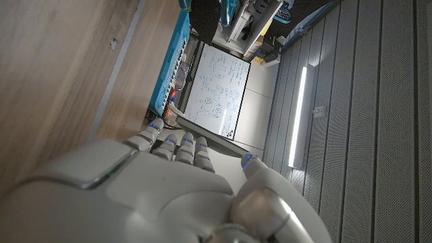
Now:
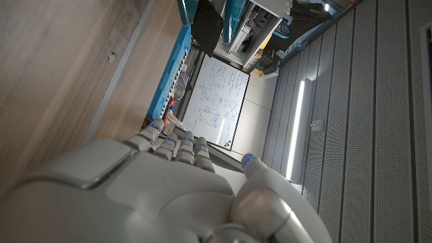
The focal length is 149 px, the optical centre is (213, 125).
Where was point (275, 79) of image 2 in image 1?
[277, 67]
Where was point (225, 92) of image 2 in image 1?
[226, 82]
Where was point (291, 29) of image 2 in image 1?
[292, 13]
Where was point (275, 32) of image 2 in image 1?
[275, 17]
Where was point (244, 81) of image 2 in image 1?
[244, 70]
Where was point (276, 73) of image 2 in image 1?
[277, 60]
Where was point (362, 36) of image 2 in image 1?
[366, 16]
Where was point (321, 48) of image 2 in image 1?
[324, 31]
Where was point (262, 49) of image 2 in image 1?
[262, 36]
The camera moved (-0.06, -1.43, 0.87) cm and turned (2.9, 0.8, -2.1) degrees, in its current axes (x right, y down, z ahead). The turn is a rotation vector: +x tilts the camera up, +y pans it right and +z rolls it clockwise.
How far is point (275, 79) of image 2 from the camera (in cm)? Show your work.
Match in image 1: (277, 67)
Lens distortion: small, but non-square pixels can throw off triangulation
Depth by eye ≈ 274.7 cm
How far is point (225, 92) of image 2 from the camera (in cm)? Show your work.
Match in image 1: (226, 82)
Lens distortion: small
Without the rotation = (226, 82) rotated by (-2.9, -0.8, 2.1) degrees = (225, 91)
Parallax in y = 91 - 92 = -1 px, too small to triangulate
Depth by eye ≈ 221.4 cm
